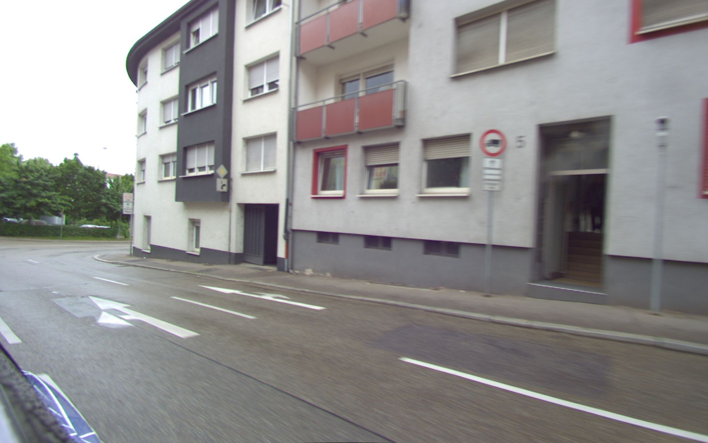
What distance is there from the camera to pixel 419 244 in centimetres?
929

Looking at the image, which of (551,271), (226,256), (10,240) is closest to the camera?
(551,271)

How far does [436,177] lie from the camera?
1012 centimetres

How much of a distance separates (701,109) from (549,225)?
10.1 ft

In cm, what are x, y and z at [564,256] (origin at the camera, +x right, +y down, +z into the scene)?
(517, 85, 882)

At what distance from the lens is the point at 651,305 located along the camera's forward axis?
6298mm

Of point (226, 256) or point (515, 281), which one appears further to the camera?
point (226, 256)

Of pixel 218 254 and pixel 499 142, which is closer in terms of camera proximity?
pixel 499 142

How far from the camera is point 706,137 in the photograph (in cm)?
585

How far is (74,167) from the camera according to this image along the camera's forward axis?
4542 cm

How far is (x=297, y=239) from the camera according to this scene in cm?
1246

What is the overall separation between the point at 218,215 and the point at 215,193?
3.42 feet

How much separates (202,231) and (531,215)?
44.5ft

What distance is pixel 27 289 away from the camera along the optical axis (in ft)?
32.4

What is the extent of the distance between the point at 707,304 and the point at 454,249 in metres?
4.36

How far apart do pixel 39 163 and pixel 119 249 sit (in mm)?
13997

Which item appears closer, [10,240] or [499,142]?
[499,142]

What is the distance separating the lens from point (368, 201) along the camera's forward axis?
10321 millimetres

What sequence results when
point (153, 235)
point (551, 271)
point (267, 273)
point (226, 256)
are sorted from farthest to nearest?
1. point (153, 235)
2. point (226, 256)
3. point (267, 273)
4. point (551, 271)

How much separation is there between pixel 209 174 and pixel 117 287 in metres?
6.45

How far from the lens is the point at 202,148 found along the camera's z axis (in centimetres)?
1617

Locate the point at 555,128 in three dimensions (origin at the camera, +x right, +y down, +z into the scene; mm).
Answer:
(4202, -1816, 7474)

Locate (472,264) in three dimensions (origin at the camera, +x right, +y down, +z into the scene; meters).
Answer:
(2.82, 0.97, 8.35)
